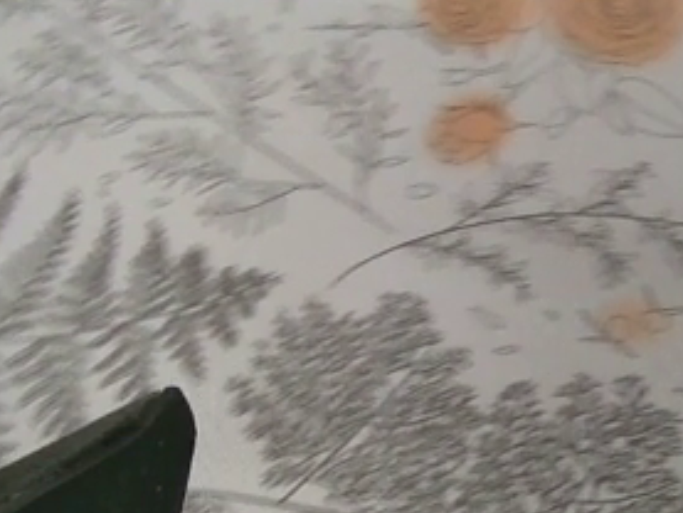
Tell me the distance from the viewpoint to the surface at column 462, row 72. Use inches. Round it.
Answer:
About 10 inches
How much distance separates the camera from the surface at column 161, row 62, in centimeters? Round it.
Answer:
About 29 centimeters
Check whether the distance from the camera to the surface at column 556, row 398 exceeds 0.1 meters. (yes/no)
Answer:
Yes
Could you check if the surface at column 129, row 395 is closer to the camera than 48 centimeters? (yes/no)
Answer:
Yes
